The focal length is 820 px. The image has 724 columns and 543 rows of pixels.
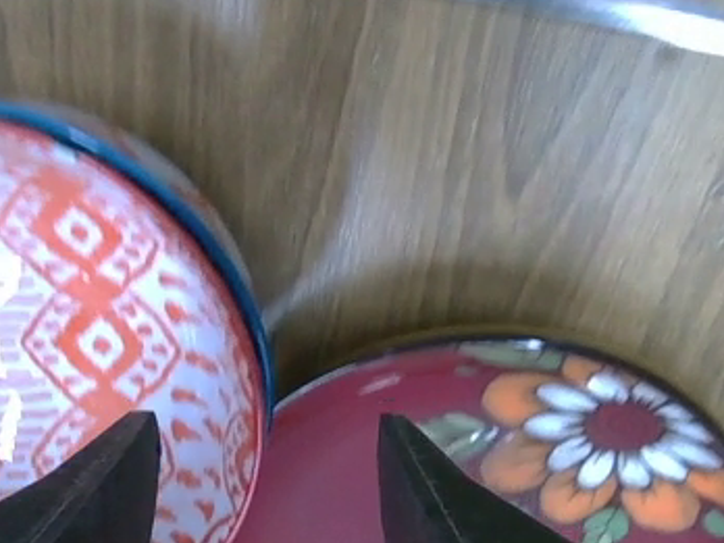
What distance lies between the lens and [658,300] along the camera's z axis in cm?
21.6

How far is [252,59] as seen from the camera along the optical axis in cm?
19.3

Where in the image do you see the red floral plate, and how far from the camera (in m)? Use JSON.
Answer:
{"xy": [566, 464], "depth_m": 0.224}

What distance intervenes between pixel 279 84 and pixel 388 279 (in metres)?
0.06

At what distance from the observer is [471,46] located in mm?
189

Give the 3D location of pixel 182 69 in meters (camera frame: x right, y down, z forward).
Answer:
(-0.043, -0.048, 0.195)

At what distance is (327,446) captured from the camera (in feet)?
0.72

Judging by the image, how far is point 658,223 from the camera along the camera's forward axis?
20.6cm

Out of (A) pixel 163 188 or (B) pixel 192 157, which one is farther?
(B) pixel 192 157

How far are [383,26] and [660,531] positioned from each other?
15.7 cm

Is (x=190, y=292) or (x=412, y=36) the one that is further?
(x=412, y=36)

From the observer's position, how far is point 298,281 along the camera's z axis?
219 mm

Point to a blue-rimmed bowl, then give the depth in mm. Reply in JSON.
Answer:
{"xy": [246, 290], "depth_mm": 156}

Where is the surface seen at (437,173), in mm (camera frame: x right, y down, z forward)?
(18, -24, 203)

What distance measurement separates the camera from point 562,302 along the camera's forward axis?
0.714 feet

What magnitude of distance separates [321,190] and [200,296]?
0.07 metres

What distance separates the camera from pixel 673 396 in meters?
0.20

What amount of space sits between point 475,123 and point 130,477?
11.8 cm

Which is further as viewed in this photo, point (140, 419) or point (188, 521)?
point (188, 521)
